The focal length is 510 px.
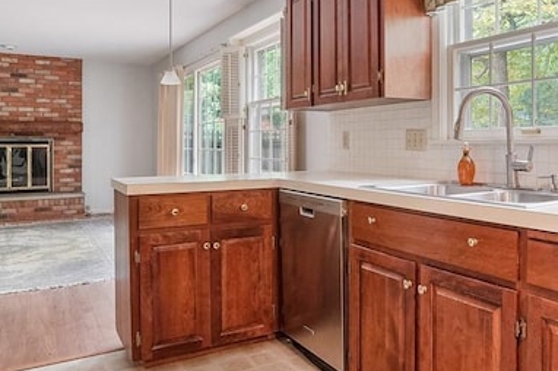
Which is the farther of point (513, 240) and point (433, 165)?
point (433, 165)

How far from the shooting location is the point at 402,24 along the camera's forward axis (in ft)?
7.92

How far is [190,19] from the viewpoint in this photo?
210 inches

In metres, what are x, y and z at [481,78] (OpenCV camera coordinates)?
(0.99, -0.53, 2.35)

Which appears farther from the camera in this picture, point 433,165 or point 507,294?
point 433,165

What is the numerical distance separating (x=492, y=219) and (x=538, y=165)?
0.69m

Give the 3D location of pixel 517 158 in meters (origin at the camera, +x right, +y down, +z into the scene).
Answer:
(1.01, -0.11, 2.03)

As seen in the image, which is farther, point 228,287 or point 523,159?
point 228,287

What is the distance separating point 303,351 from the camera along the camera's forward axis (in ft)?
8.91

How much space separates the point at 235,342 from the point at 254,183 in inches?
33.5

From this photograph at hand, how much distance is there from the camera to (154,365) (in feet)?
8.86

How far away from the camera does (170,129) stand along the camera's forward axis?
6.81m

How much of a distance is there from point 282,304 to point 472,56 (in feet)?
5.45

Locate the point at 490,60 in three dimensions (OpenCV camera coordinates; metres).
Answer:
(1.01, -0.60, 2.28)

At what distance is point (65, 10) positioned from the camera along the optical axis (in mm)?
5173

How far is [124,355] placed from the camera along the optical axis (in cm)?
285

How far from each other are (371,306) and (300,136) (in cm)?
205

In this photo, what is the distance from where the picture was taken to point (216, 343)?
2795 millimetres

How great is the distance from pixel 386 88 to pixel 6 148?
7134 millimetres

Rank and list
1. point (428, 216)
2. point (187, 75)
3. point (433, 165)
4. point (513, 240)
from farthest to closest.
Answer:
point (187, 75) → point (433, 165) → point (428, 216) → point (513, 240)

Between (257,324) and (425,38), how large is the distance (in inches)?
69.9

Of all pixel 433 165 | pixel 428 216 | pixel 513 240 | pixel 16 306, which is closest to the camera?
pixel 513 240

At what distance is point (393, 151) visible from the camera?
2.86 metres
